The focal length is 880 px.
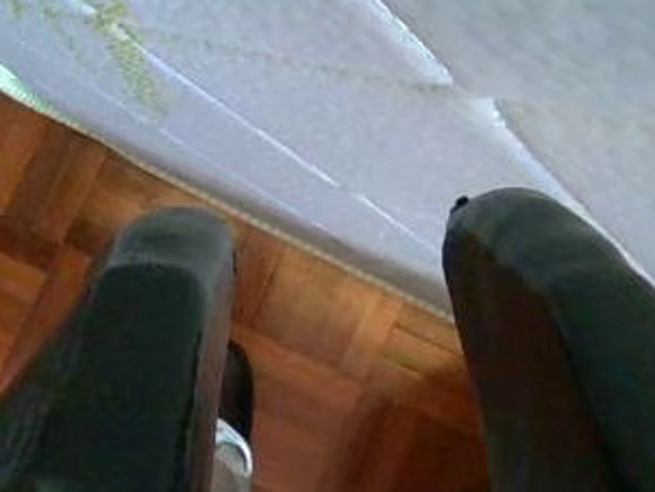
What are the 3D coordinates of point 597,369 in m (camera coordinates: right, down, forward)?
(0.020, 0.009, 0.068)

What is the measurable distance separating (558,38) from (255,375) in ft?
2.00

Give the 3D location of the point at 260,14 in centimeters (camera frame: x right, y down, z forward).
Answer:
(-1.3, -4.5, 16.8)

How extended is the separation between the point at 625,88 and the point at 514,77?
21mm

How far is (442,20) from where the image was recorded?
134 millimetres

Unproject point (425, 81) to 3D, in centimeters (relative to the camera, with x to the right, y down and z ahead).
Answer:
(1.8, -3.1, 16.4)

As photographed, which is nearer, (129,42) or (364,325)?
(129,42)

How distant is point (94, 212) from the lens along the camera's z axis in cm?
70.4

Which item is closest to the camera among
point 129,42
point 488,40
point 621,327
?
point 621,327

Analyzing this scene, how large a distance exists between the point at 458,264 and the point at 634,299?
0.04 meters

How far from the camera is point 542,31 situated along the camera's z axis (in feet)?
0.40

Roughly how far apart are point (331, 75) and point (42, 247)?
1.864ft

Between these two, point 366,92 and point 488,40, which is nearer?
point 488,40

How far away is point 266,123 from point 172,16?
0.213 feet

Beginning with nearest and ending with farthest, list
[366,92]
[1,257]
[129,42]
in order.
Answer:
[366,92] → [129,42] → [1,257]

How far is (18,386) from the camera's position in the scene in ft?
0.22

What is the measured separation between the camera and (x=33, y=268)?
70.2 centimetres

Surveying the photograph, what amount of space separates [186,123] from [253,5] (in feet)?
0.74

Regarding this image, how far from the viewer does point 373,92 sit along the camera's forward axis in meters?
0.18

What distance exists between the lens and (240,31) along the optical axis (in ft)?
0.61

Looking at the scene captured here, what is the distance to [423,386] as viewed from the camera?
2.361 ft

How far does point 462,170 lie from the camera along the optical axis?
0.22 metres

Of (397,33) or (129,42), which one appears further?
(129,42)
